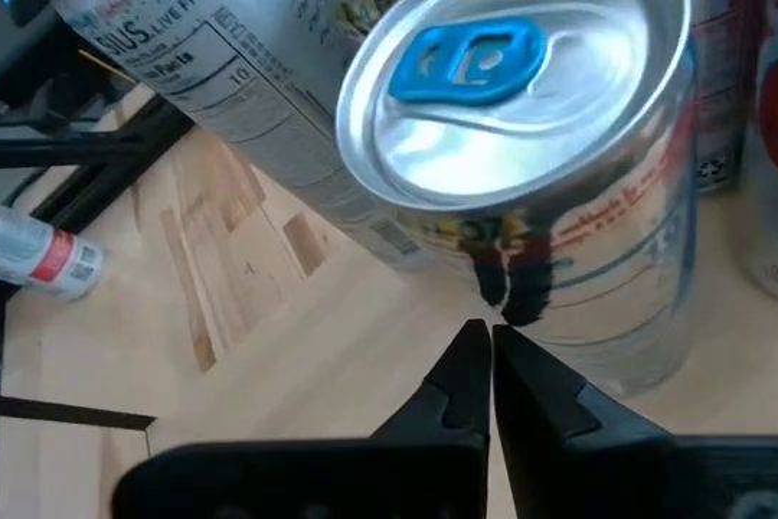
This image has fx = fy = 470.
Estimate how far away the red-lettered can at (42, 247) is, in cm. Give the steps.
True size ≈ 5.4 cm
Edges: (30, 285), (49, 225)
Apparent size = √((49 - 30)² + (285 - 225)²) = 63 px
Distance = focal length · true size / apparent size = 470 · 5.4 / 63 = 40.3 cm
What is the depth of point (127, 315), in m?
0.392
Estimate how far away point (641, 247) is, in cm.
8.7
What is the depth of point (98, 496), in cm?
31.7
